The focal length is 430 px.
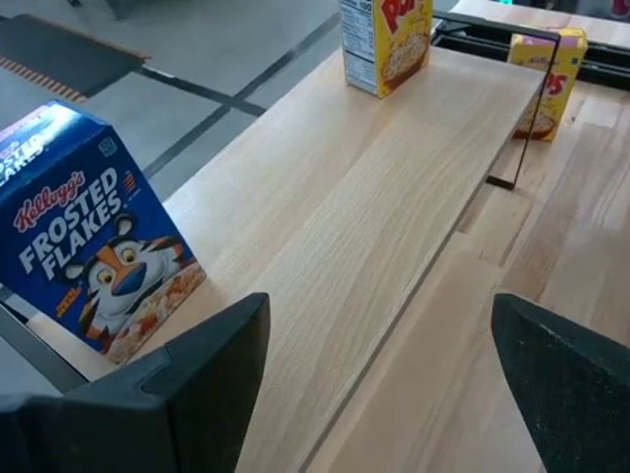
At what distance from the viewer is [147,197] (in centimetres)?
21.8

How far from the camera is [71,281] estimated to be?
20.2cm

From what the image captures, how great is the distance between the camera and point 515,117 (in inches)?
12.93

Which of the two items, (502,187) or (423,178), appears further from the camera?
(502,187)

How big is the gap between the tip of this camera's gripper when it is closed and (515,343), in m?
0.03

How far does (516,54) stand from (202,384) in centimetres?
48.3

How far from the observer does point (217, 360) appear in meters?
0.07

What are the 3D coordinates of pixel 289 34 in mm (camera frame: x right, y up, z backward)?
(-149, 1209, -2570)

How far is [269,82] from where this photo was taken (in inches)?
89.22

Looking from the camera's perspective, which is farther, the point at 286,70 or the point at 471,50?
the point at 286,70

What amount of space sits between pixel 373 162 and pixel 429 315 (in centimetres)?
16.4

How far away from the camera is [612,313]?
1.197 feet

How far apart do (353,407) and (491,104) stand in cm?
27.9

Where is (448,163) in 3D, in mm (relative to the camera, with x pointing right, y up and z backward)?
(99, 54, -308)

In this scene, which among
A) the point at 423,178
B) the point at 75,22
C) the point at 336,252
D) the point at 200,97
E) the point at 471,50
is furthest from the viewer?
the point at 75,22

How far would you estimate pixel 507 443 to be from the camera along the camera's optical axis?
31.7 cm

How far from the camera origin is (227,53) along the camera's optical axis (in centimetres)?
253.3

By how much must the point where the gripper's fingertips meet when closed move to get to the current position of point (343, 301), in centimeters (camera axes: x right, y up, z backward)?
(-0.2, -1.8, -14.3)

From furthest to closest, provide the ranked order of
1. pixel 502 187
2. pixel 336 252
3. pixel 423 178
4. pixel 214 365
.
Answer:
pixel 502 187, pixel 423 178, pixel 336 252, pixel 214 365

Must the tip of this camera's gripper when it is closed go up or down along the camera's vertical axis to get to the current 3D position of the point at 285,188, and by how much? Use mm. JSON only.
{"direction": "up", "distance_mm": 55}

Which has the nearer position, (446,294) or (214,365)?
(214,365)

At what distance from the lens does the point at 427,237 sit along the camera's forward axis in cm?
27.0

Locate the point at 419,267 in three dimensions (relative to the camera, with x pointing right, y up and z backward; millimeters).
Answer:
(65, -19, -258)

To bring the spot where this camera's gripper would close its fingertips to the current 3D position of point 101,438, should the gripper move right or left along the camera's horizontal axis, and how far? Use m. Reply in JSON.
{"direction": "left", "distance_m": 0.042}

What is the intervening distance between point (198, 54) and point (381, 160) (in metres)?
2.57

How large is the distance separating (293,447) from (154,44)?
3.00 meters

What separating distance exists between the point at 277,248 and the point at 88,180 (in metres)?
0.12
